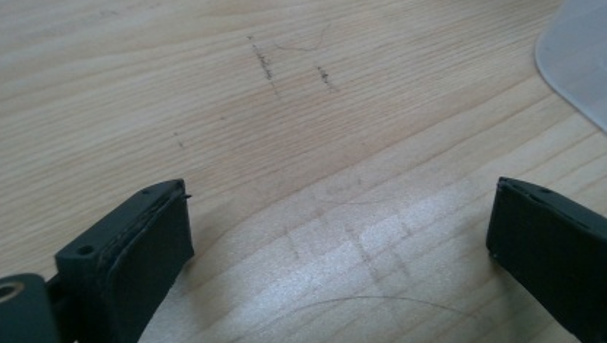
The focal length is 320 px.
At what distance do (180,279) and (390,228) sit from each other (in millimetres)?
70

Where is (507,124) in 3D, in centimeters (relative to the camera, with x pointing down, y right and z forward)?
(-1.8, 7.7, 11.8)

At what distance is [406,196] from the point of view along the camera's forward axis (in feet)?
0.36

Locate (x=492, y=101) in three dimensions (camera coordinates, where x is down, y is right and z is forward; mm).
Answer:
(-27, 74, 123)

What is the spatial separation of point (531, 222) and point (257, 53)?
12.0cm

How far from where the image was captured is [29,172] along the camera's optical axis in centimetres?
12.1

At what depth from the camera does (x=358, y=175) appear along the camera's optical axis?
0.372 ft

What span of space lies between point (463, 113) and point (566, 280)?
0.07 meters

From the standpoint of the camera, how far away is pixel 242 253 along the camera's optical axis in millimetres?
103

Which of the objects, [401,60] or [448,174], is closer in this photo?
[448,174]

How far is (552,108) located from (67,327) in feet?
0.53

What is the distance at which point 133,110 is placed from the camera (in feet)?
0.43

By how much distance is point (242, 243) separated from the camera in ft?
0.34

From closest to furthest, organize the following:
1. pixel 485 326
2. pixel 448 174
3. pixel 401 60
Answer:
pixel 485 326
pixel 448 174
pixel 401 60

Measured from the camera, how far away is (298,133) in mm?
122

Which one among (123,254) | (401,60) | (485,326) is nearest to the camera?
(123,254)

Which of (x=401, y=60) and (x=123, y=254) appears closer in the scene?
(x=123, y=254)

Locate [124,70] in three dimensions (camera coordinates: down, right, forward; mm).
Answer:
(-45, -80, 142)

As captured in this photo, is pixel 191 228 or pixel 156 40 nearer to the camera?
pixel 191 228

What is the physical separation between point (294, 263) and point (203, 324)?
0.03m

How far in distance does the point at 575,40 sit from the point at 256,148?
14.4 centimetres

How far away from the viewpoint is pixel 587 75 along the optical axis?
0.13 m

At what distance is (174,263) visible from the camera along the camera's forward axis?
0.08 m
